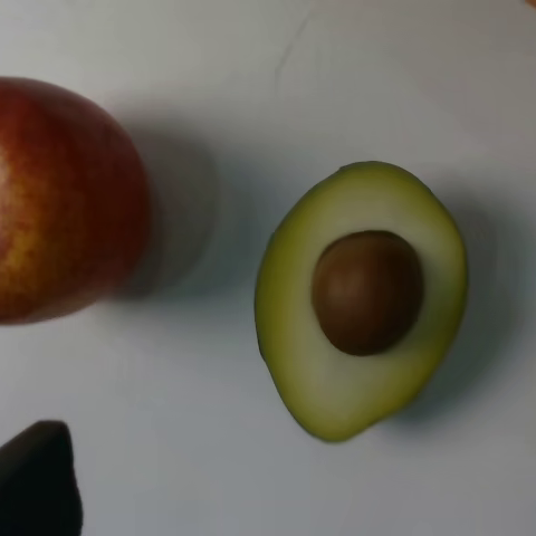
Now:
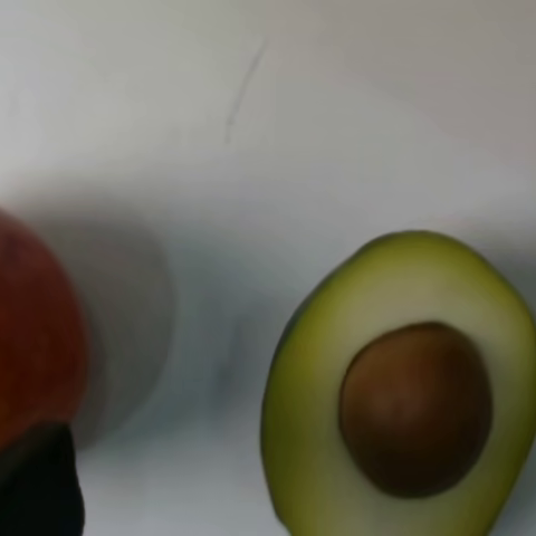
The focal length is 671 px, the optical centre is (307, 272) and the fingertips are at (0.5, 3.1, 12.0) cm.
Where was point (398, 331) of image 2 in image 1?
[359, 234]
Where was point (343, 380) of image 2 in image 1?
[316, 264]
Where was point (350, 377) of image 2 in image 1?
[321, 263]
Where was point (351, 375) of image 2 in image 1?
[322, 262]
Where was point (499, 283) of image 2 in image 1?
[439, 210]
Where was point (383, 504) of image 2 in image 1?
[336, 357]
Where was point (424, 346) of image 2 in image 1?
[374, 246]
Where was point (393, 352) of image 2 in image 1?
[351, 248]
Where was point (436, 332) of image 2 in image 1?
[385, 238]
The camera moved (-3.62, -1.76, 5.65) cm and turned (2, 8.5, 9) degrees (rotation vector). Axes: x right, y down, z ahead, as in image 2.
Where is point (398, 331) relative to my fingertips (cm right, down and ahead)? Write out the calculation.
Same point in image 1: (359, 234)
Lens distortion: small
Without the rotation = (359, 234) rotated by (-2, -8.5, -9) degrees = (255, 258)
Parallax in x = 255 - 398 = -143 px
Pixels from centre = 255 - 307 = -52 px
Depth = (focal length × move right - pixels from centre × move ahead) / parallax = (671 × (-3.62) - (-52) × 5.65) / (-143) = (-2429.02 - (-293.8)) / (-143) = -2135.22 / (-143) = 14.9 cm
Right of the camera = (x - centre x) × depth / focal length = (398 - 307) × 14.9 / 671 = 2.0 cm
Down from the camera = (y - centre y) × depth / focal length = (331 - 272) × 14.9 / 671 = 1.3 cm
Offset = (right, down, depth) - fingertips = (2.0, 1.3, 14.9) - (0.5, 3.1, 12.0) = (1.5, -1.8, 2.9) cm
Would the fingertips close on that exact spot? no
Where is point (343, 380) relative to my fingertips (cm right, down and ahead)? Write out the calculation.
Same point in image 1: (316, 264)
Lens distortion: small
Without the rotation = (316, 264) rotated by (-2, -8.5, -9) degrees = (217, 294)
Parallax in x = 217 - 343 = -126 px
Pixels from centre = 217 - 307 = -90 px
Depth = (focal length × move right - pixels from centre × move ahead) / parallax = (671 × (-3.62) - (-90) × 5.65) / (-126) = (-2429.02 - (-508.5)) / (-126) = -1920.52 / (-126) = 15.2 cm
Right of the camera = (x - centre x) × depth / focal length = (343 - 307) × 15.2 / 671 = 0.8 cm
Down from the camera = (y - centre y) × depth / focal length = (380 - 272) × 15.2 / 671 = 2.4 cm
Offset = (right, down, depth) - fingertips = (0.8, 2.4, 15.2) - (0.5, 3.1, 12.0) = (0.3, -0.7, 3.2) cm
Would the fingertips close on that exact spot? no
